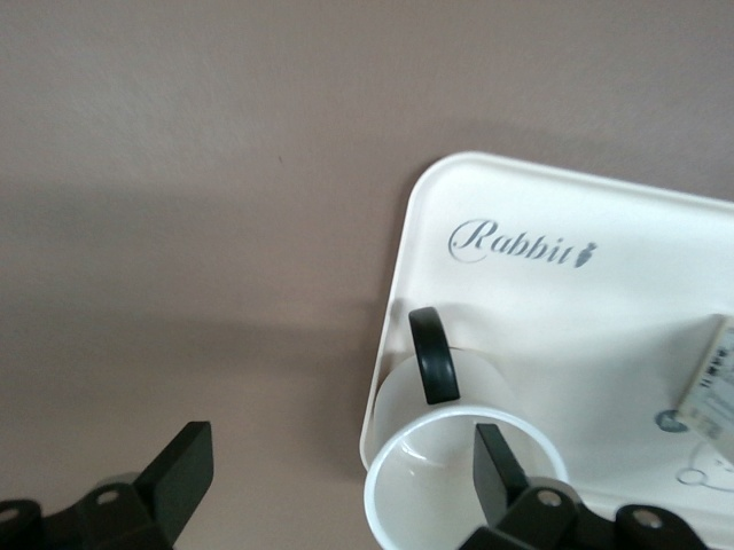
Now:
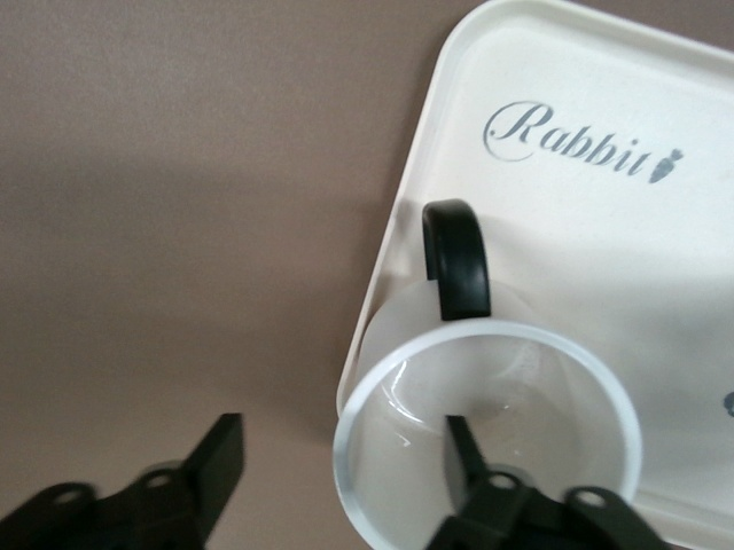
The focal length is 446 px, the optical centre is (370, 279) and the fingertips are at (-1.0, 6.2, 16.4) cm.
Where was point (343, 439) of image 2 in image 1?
[372, 485]
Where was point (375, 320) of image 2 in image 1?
[383, 387]
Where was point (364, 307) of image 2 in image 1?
[373, 379]
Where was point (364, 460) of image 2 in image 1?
[386, 496]
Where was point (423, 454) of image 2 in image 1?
[429, 484]
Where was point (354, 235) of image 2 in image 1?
[361, 326]
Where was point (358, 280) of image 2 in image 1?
[367, 358]
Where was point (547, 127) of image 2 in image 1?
[495, 236]
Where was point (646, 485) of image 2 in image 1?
[604, 489]
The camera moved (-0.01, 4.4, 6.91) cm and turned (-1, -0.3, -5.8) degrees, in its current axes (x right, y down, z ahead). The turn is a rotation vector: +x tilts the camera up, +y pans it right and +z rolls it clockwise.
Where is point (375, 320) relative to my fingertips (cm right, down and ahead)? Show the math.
Same point in image 1: (383, 387)
Lens distortion: small
Corrected for the turn = (383, 387) rotated by (1, 0.3, 5.8) degrees = (375, 380)
Disparity in y = 380 − 320 = 60 px
Pixels from centre = 380 − 279 = 101 px
Depth = (focal length × move down − pixels from centre × move ahead) ÷ disparity = (446 × 4.4 − 101 × 6.91) ÷ 60 = (1962.4 − 697.91) ÷ 60 = 1264.49 ÷ 60 = 21.1 cm
Right of the camera = (x − centre x) × depth ÷ focal length = (375 − 370) × 21.1 ÷ 446 = 0.2 cm
Down from the camera = (y − centre y) × depth ÷ focal length = (320 − 279) × 21.1 ÷ 446 = 1.9 cm
From the fingertips = (right, down, depth) − fingertips = (0.2, 1.9, 21.1) − (-1.0, 6.2, 16.4) = (1.2, -4.3, 4.7) cm
Between the fingers? no
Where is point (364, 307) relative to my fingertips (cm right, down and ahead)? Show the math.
Same point in image 1: (373, 379)
Lens distortion: small
Corrected for the turn = (373, 379) rotated by (1, 0.3, 5.8) degrees = (366, 371)
Disparity in y = 371 − 307 = 64 px
Pixels from centre = 371 − 279 = 92 px
Depth = (focal length × move down − pixels from centre × move ahead) ÷ disparity = (446 × 4.4 − 92 × 6.91) ÷ 64 = (1962.4 − 635.72) ÷ 64 = 1326.68 ÷ 64 = 20.7 cm
Right of the camera = (x − centre x) × depth ÷ focal length = (364 − 370) × 20.7 ÷ 446 = -0.3 cm
Down from the camera = (y − centre y) × depth ÷ focal length = (307 − 279) × 20.7 ÷ 446 = 1.3 cm
From the fingertips = (right, down, depth) − fingertips = (-0.3, 1.3, 20.7) − (-1.0, 6.2, 16.4) = (0.7, -4.9, 4.3) cm
Between the fingers? no
